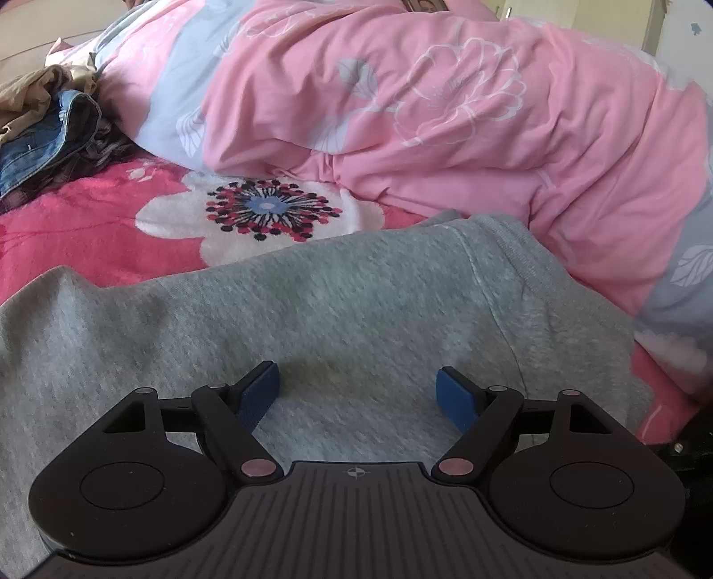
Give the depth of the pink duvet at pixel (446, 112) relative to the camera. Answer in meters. About 0.233 meters.
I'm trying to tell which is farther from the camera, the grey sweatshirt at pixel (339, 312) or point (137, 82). Point (137, 82).
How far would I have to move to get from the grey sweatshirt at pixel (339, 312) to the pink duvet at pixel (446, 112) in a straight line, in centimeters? About 18.3 centimeters.
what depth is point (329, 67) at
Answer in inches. About 8.9 inches.
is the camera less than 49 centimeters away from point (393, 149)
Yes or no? Yes.
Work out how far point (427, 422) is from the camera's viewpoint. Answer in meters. About 0.140 meters.
